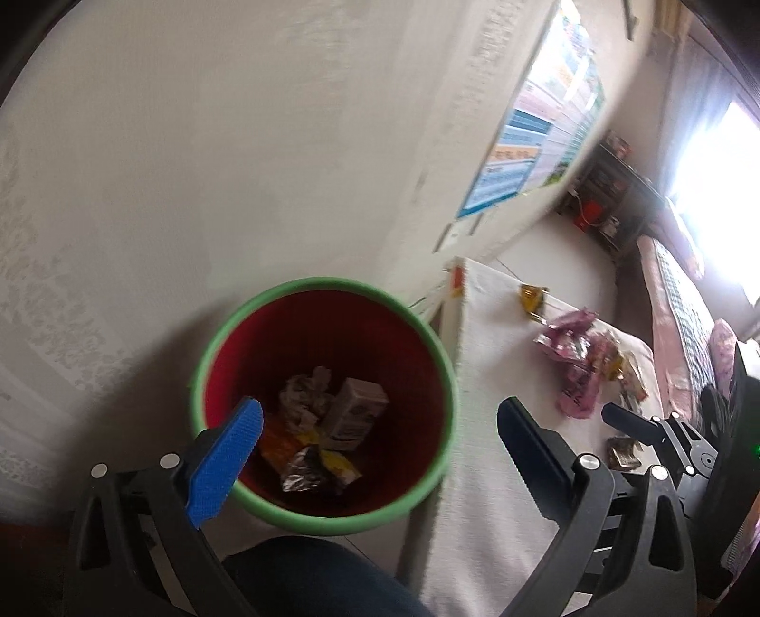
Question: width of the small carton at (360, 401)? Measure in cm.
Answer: 6.2

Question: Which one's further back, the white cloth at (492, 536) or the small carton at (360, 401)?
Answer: small carton

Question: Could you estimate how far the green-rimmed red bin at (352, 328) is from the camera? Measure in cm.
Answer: 34.7

